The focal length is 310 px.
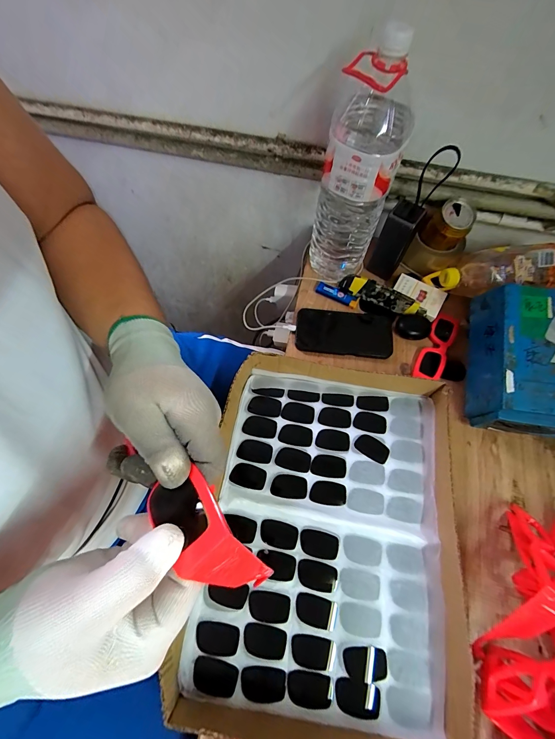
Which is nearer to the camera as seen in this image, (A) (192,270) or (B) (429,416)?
(B) (429,416)

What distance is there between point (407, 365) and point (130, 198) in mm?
697

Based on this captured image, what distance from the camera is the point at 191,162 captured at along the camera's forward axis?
0.571 metres

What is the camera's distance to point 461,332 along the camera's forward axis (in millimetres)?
565

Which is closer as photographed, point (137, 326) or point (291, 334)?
point (137, 326)

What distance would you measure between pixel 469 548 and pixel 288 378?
13.44 inches

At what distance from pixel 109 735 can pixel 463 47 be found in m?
0.869

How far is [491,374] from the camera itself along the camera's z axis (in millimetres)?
445

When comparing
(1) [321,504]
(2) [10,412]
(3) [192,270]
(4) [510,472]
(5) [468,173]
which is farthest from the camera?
(3) [192,270]

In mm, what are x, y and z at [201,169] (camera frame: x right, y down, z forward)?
(-140, -371, 581)

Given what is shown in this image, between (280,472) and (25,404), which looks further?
(280,472)

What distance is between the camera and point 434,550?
0.407 m

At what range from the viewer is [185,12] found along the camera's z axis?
0.418 meters

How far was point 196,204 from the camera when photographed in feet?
2.237

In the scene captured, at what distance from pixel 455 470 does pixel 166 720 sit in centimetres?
44.7

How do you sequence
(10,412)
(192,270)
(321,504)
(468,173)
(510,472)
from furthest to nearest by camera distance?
(192,270)
(468,173)
(510,472)
(321,504)
(10,412)

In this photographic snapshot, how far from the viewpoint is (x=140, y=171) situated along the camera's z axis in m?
0.623

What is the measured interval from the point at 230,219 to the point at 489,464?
69.3 centimetres

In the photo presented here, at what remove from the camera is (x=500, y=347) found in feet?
1.427

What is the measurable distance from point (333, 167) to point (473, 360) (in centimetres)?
35.8

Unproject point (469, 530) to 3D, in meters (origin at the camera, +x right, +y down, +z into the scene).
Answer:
(0.266, 0.223, 0.435)

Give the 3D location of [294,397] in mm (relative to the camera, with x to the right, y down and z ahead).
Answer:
(26, 43, 485)

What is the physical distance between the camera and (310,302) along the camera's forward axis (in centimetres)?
57.9
